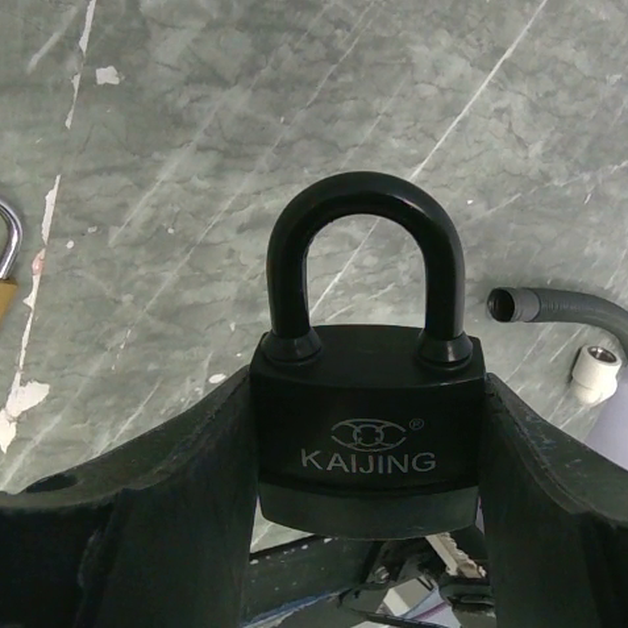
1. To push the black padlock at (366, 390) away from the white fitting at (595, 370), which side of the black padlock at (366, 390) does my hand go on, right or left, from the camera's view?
right
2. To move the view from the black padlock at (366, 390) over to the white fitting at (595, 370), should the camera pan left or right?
right
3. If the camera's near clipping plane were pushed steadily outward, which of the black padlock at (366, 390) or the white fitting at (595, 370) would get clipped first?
the black padlock
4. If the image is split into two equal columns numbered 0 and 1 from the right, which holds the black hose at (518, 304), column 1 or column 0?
column 0
